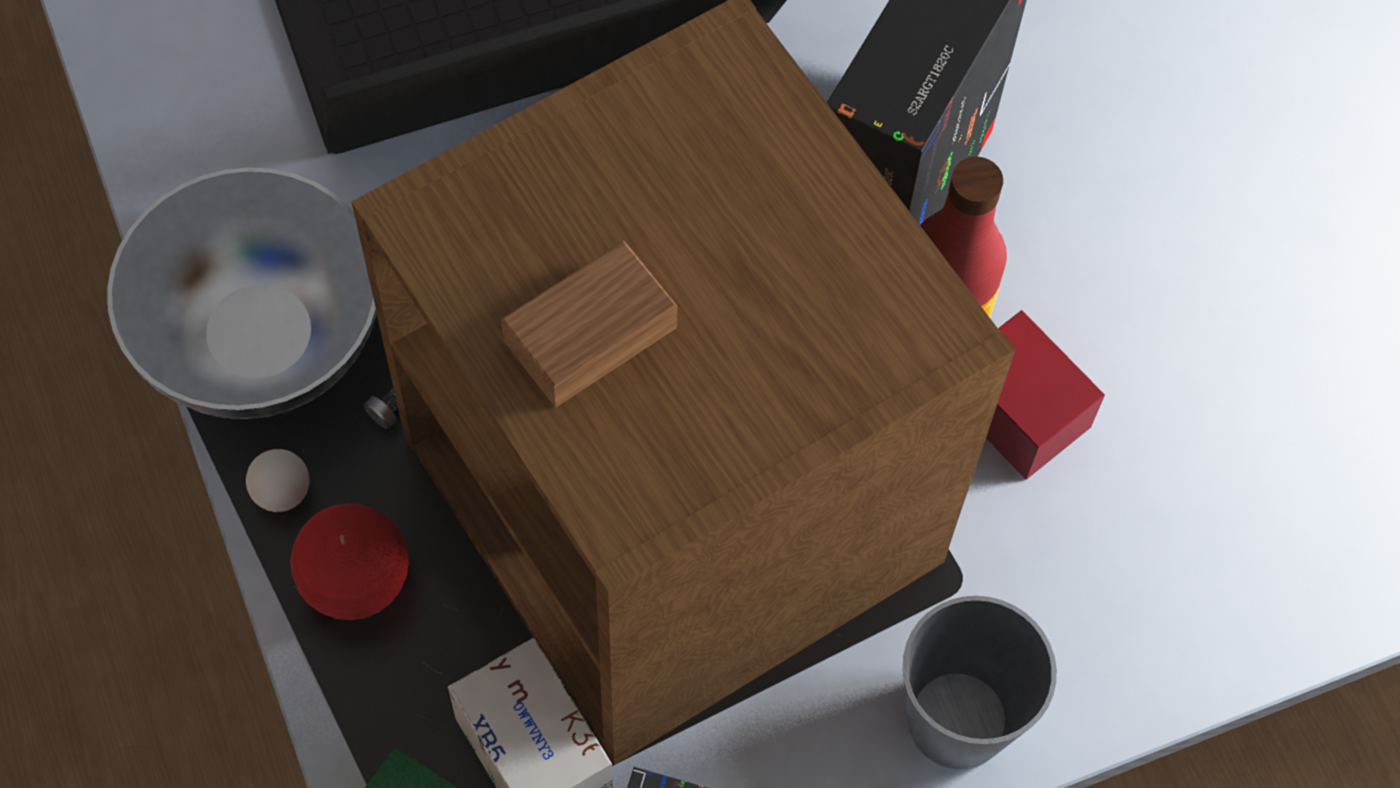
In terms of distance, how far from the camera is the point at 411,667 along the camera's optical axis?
4.967ft

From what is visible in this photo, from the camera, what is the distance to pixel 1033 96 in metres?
1.694

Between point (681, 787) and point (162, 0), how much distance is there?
2.291ft

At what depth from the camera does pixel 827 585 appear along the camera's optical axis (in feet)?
4.693

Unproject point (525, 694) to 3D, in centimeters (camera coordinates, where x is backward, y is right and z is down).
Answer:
(-143.6, -10.4, 17.8)

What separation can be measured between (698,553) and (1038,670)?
30.1 centimetres

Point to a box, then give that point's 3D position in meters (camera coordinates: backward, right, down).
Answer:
(1040, 400), at (-1.538, 0.217, 0.004)

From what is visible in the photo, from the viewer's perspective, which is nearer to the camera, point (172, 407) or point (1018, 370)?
point (1018, 370)

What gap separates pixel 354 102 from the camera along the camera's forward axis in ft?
4.904

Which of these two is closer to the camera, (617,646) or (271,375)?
(617,646)

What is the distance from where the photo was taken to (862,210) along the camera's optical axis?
128.7cm

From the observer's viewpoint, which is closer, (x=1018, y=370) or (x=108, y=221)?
(x=1018, y=370)

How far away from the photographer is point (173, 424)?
91.83 inches

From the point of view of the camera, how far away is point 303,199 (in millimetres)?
1589

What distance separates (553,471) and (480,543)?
12.78 inches

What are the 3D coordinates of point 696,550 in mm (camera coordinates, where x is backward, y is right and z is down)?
(-1225, -2, 79)

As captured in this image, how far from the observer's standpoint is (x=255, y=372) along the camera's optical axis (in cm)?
158.9

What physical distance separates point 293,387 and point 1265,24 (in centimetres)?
73.0

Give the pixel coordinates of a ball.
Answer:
[277, 480]
